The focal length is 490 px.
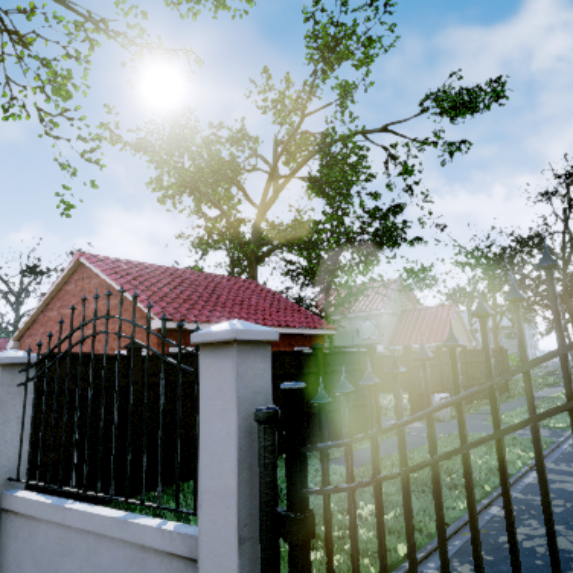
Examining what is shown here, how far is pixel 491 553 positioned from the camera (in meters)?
5.86

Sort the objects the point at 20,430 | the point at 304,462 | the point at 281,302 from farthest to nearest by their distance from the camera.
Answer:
the point at 281,302
the point at 20,430
the point at 304,462

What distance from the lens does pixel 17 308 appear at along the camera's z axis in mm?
82629

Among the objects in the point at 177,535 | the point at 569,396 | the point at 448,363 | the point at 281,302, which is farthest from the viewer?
the point at 281,302

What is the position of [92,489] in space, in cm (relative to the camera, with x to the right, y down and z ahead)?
(-307, 320, 834)

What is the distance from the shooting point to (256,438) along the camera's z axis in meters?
3.30

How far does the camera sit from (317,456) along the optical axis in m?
11.8

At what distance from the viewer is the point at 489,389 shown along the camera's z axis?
232 centimetres

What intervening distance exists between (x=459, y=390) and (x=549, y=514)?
0.61 m

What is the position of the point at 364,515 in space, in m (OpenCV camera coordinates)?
(1.16, 3.26, 7.29)

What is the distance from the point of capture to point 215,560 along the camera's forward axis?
317 centimetres

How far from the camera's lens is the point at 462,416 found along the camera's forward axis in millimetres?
2395

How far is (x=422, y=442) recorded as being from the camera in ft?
42.8

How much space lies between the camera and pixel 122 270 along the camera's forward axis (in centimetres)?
1999

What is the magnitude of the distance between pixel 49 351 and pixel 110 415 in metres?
3.98

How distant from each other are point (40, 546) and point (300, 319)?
19300 millimetres

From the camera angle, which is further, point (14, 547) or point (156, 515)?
point (156, 515)

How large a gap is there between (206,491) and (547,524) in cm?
201

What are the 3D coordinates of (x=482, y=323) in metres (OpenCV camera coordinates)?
(0.97, 0.18, 2.37)

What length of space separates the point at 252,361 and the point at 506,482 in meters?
1.70

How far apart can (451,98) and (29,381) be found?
3257 cm

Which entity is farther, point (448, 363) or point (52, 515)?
point (448, 363)

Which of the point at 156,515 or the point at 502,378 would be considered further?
the point at 156,515
